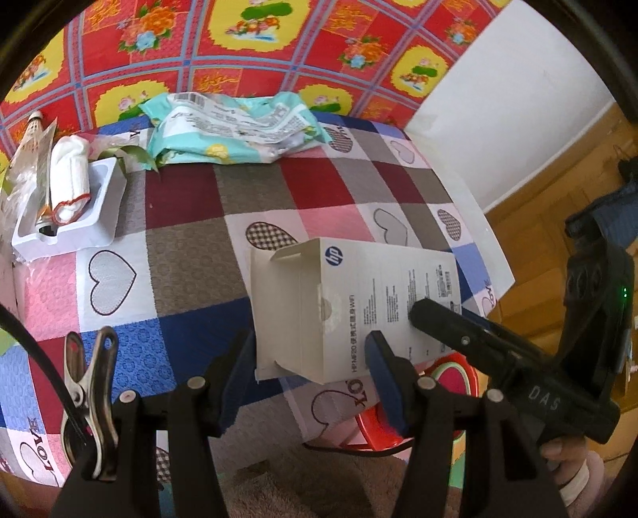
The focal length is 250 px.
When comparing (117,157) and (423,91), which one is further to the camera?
(423,91)

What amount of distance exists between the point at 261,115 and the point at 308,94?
0.312 feet

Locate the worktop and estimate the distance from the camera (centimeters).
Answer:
(191, 255), 17.6 centimeters

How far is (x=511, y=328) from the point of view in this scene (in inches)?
45.75

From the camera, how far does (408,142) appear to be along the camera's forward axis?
15.55 inches

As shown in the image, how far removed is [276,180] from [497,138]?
0.796m

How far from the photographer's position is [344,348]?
10.8 cm

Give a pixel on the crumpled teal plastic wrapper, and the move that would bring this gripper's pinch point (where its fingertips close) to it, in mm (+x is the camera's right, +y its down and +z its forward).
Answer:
(235, 128), offset (-76, -181, 81)

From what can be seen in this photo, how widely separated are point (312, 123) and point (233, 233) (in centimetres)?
14.4

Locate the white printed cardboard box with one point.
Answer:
(351, 303)

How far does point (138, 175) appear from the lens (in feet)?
0.596

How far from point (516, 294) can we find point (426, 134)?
1327mm

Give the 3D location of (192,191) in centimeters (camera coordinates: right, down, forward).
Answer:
(-10.9, -7.4, 19.7)

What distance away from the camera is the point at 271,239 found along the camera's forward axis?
208 millimetres

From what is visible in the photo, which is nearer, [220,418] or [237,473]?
[220,418]

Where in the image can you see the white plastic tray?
[100,223]

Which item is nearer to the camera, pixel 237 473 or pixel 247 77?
pixel 237 473

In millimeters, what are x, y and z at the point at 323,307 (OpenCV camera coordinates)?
(6, 16, 109)

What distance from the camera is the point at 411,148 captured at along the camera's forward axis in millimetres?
388

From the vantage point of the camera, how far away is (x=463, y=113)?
16.11 inches

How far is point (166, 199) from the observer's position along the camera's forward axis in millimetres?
185
